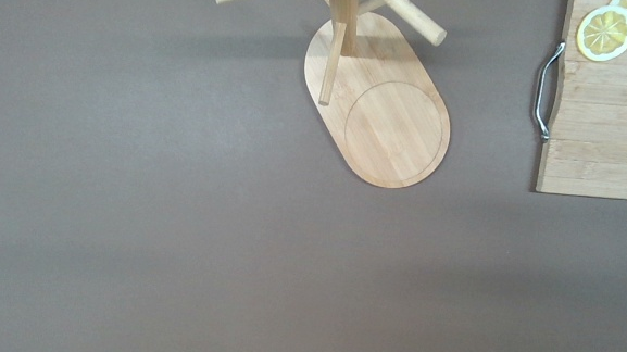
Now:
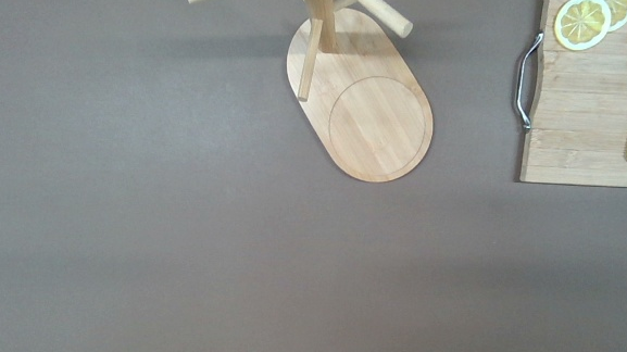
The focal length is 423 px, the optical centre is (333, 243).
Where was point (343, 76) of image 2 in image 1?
[361, 80]
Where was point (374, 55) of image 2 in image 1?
[393, 60]
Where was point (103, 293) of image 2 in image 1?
[110, 292]
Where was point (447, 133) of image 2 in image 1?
[463, 140]
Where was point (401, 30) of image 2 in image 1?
[434, 38]
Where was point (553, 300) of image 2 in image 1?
[565, 312]
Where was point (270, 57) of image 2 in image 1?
[287, 58]
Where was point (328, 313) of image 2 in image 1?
[337, 318]
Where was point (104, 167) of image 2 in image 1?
[116, 165]
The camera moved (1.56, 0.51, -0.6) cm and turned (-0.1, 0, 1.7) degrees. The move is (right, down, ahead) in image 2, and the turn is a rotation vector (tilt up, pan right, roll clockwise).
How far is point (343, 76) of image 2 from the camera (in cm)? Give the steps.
Same point in image 1: (361, 80)
Lens distortion: small
With the camera's turn undone = (361, 80) rotated by (0.1, 0, -1.7) degrees = (356, 78)
Disparity in x = 356 − 343 = 13 px
Pixels from centre = 356 − 333 = 23 px
Depth = (focal length × move right − pixels from centre × move ahead) / disparity = (423 × 1.56 − 23 × (-0.6)) / 13 = (659.88 − (-13.8)) / 13 = 673.68 / 13 = 51.8 cm
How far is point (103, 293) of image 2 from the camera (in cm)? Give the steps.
Same point in image 1: (110, 292)
Lens distortion: small
With the camera's turn undone = (110, 292) rotated by (0.1, 0, -1.7) degrees = (112, 298)
Disparity in x = 112 − 103 = 9 px, too small to triangulate
Estimated depth ≈ 58.6 cm
